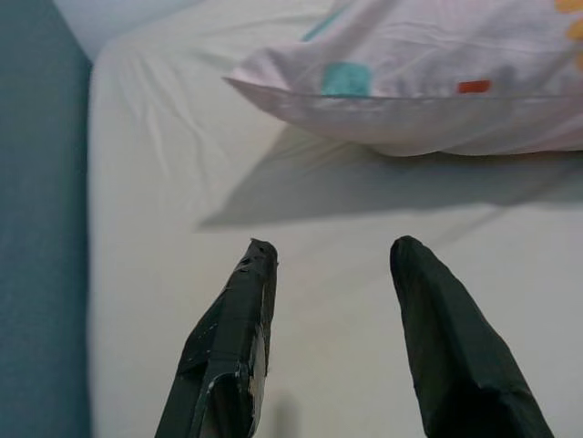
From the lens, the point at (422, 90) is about 8.6 inches away.
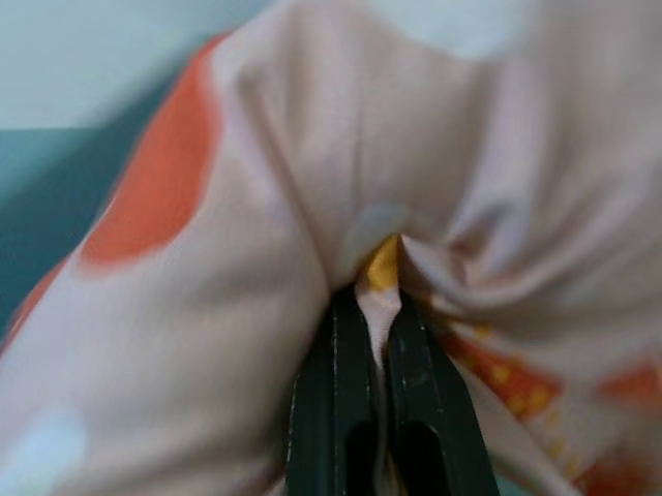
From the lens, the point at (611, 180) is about 2.9 inches away.
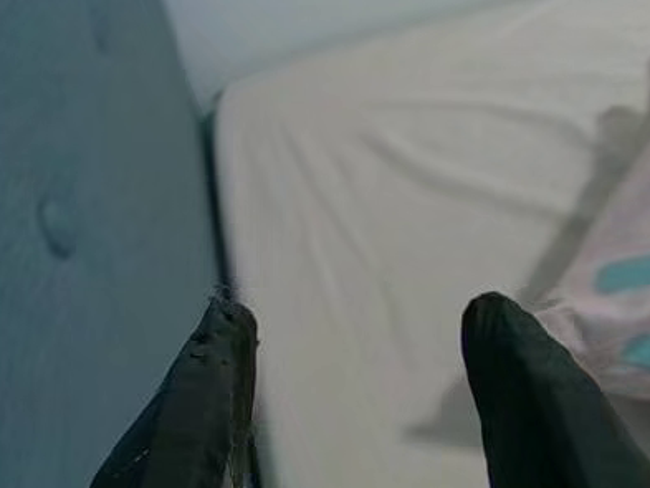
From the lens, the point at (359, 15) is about 36.1 inches away.
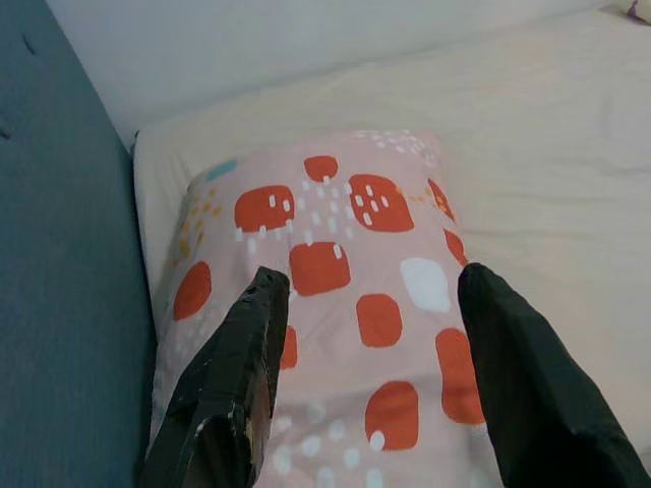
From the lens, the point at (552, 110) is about 32.0 inches away.
